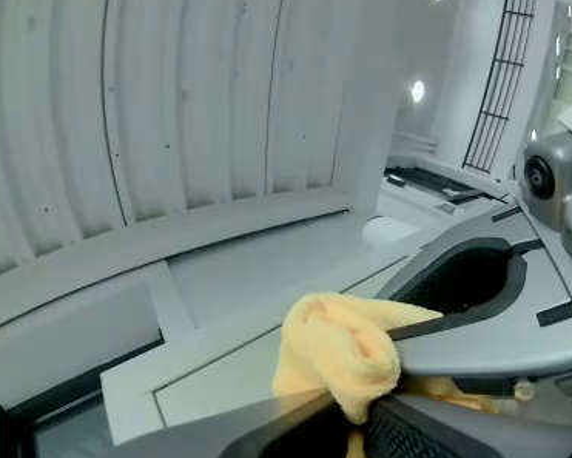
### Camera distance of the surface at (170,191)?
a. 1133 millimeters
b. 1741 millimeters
a.

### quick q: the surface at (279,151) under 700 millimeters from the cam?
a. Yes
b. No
b.

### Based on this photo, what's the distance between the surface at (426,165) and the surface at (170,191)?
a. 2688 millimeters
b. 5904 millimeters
b.

